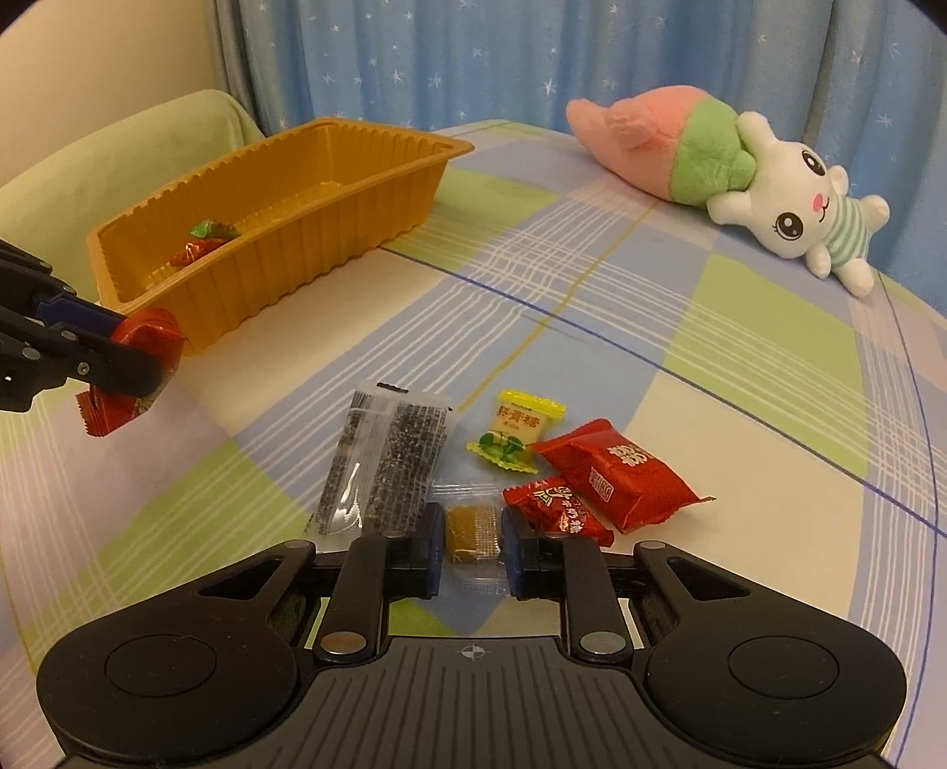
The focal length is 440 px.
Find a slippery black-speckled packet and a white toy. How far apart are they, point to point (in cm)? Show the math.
Slippery black-speckled packet: pixel (396, 430), depth: about 17.7 cm
White toy: pixel (797, 206), depth: about 28.7 cm
Difference across the image: about 37.6 cm
Depth difference = 28.7 - 17.7 = 11.0 cm
Distance = sqrt(difference across the image^2 + depth difference^2) = sqrt(37.6^2 + 11.0^2) = 39.2 cm
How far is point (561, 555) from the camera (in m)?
0.09
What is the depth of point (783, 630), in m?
0.05
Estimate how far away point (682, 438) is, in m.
0.20
